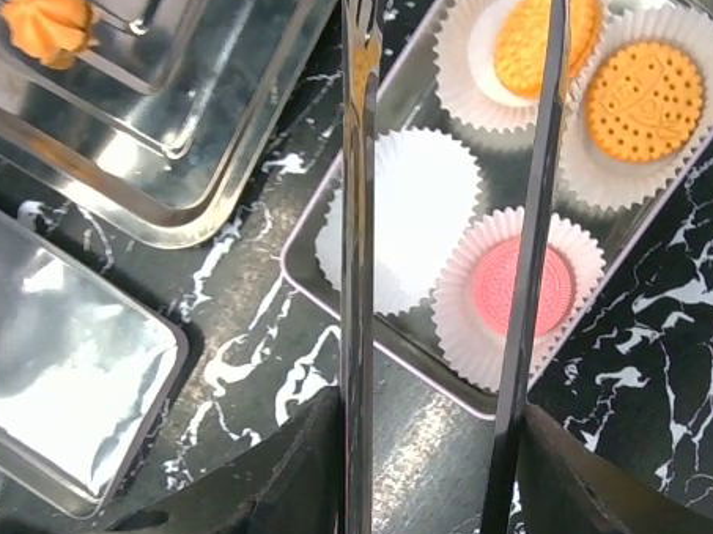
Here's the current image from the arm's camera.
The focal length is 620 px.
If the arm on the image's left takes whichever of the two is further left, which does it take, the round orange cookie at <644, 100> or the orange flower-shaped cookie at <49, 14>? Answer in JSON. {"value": "the orange flower-shaped cookie"}
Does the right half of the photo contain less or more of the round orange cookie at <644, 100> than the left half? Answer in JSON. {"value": "more"}
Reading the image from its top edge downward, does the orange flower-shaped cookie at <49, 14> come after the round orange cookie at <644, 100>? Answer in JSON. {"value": "no"}
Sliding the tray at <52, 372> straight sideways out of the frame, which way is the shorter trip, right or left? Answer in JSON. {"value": "left"}
